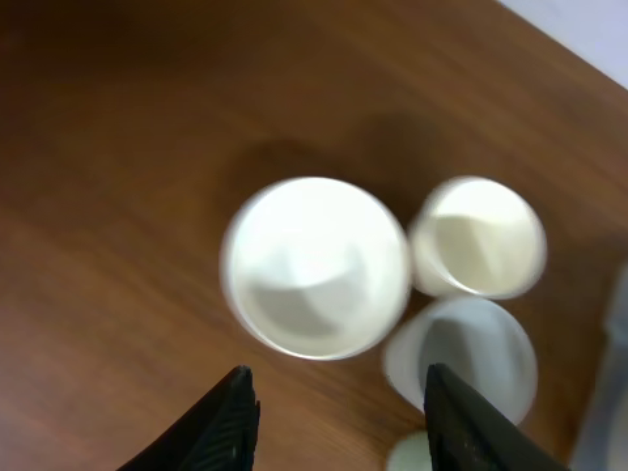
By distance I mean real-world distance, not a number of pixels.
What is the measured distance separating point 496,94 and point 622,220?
167 millimetres

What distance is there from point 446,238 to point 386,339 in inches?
3.72

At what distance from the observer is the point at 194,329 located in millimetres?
302

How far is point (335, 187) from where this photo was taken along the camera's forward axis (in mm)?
297

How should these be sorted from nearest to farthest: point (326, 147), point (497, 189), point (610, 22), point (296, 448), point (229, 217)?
1. point (497, 189)
2. point (296, 448)
3. point (229, 217)
4. point (326, 147)
5. point (610, 22)

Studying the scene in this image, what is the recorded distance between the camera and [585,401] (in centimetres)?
32.5

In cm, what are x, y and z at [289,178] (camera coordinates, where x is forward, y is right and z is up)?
(34.1, -1.9, 4.5)

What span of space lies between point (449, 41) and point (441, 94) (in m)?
0.06

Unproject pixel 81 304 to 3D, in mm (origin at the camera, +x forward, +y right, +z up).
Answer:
(297, -156, -46)

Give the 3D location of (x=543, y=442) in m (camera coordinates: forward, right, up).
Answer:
(0.312, 0.177, -0.160)

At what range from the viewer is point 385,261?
12.18 inches

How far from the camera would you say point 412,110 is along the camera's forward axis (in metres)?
0.37

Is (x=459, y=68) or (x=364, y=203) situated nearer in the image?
(x=364, y=203)

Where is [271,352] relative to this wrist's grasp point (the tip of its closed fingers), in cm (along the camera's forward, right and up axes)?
(21.0, -3.6, -4.9)

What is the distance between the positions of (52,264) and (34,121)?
11.1cm

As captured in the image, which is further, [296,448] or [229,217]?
[229,217]

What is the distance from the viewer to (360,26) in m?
0.39

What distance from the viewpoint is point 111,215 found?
316mm

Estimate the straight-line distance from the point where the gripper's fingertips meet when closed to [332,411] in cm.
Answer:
22.4

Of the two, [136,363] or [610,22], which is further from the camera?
[610,22]

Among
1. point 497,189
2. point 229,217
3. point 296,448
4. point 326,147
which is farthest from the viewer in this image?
point 326,147

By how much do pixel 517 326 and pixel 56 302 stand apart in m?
0.30

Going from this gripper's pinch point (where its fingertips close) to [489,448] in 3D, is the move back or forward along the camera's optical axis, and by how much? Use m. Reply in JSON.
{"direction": "back", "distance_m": 0.037}

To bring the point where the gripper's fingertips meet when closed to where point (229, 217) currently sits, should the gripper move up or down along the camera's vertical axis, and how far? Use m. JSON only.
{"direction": "up", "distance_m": 0.047}

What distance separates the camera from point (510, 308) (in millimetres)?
338

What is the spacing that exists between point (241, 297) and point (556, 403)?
10.23 inches

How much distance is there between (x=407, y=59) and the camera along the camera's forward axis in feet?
1.27
